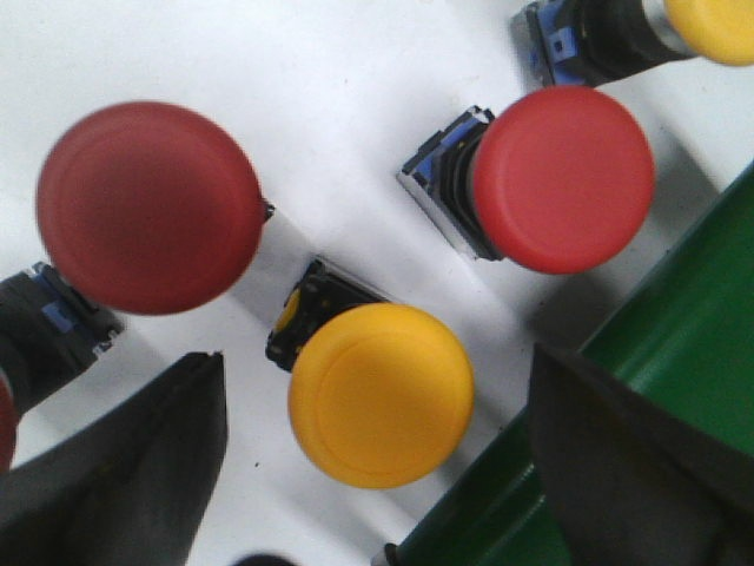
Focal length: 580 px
[request] If every pixel's x is replaced by image width minus x, does the yellow button located at [381, 395] then sit to the right or left of the red button located at [150, 205]?
[reply] left
[request] Setting something down next to the yellow button located at [381, 395] but not between the red button located at [150, 205] and the yellow button located at [381, 395], which side of the yellow button located at [381, 395] should it go, left or right?
[reply] right
[request] If you convert top-origin pixel y to y-up coordinates using y' = height - y, which has the smaller y', the yellow button located at [381, 395] or the red button located at [150, 205]?
[reply] the yellow button
